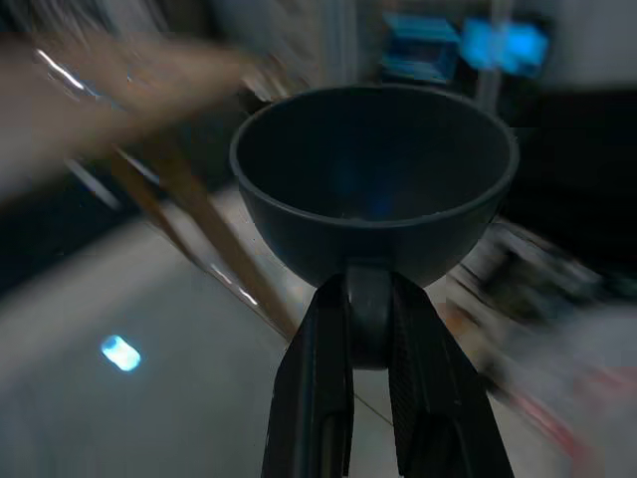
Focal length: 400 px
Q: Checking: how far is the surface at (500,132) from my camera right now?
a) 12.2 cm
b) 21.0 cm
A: a) 12.2 cm
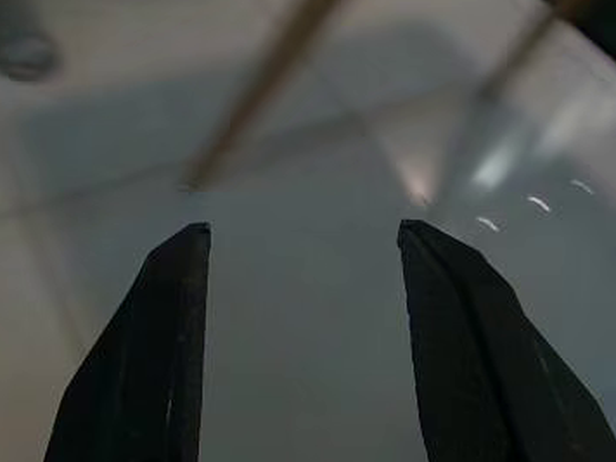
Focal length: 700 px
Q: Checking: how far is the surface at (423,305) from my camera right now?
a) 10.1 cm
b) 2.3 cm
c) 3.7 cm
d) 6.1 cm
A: a) 10.1 cm
